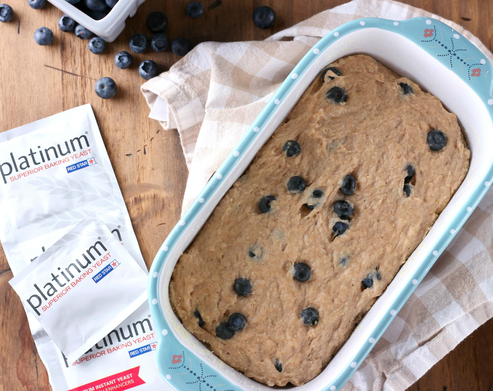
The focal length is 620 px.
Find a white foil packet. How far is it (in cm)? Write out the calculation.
Position in the image: (82, 287)
Endpoints: (44, 329), (120, 244)
Size in the image = sqrt((120 - 44)^2 + (329 - 244)^2) = 114 px
Actual size ≈ 8.0 cm
Depth = focal length * actual size / size in the image = 620 * 8.0 / 114 = 43.5 cm
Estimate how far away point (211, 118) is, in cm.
41.5
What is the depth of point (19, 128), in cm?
44.1
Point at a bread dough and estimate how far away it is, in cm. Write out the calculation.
Position in the image: (310, 232)
Endpoints: (219, 356), (421, 90)
Size in the image = sqrt((421 - 219)^2 + (356 - 90)^2) = 334 px
Actual size ≈ 20.4 cm
Depth = focal length * actual size / size in the image = 620 * 20.4 / 334 = 37.9 cm
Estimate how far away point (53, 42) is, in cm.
44.4
